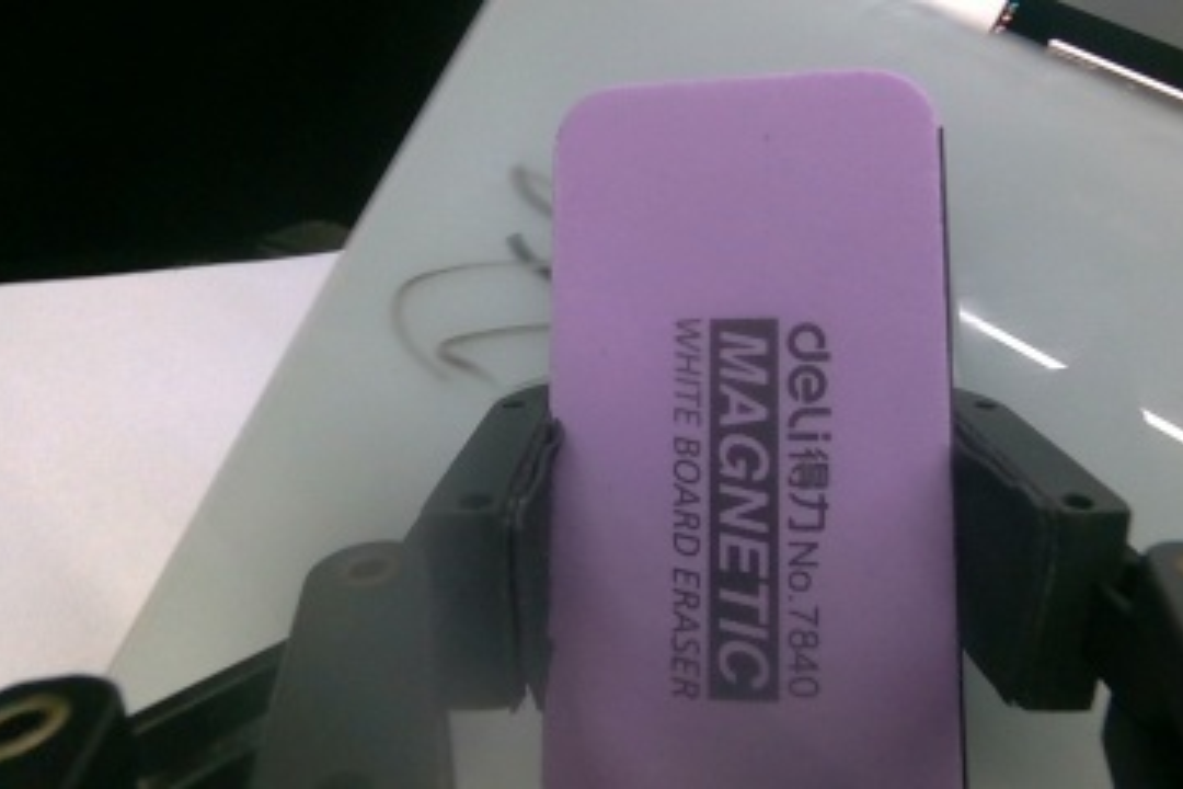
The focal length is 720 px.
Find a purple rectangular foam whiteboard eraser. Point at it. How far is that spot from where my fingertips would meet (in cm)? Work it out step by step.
Where the fingertips would meet: at (732, 435), depth ≈ 11.2 cm
Purple rectangular foam whiteboard eraser: at (757, 616), depth ≈ 8.0 cm
Forward = object depth - fingertip depth = 8.0 - 11.2 = -3.2 cm
Right of the fingertips ≈ 0.0 cm
Down from the fingertips ≈ 1.9 cm
Total distance = sqrt(forward^2 + right^2 + down^2) = sqrt((-3.2)^2 + 0.0^2 + 1.9^2) = 3.7 cm
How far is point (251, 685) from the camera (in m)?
0.064
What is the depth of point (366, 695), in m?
0.052
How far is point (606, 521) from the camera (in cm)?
8.4
